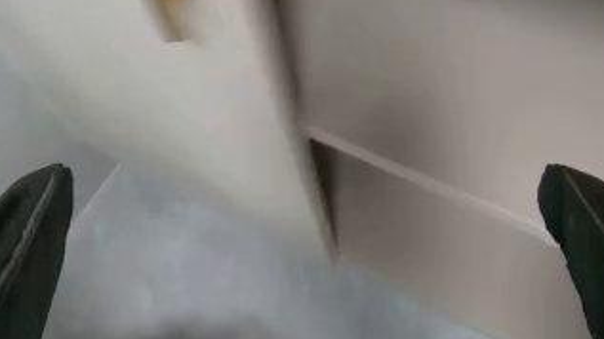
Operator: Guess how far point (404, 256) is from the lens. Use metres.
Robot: Around 0.729 m.
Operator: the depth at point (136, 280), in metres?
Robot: Around 0.924 m.
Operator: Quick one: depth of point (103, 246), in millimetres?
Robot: Around 958 mm.
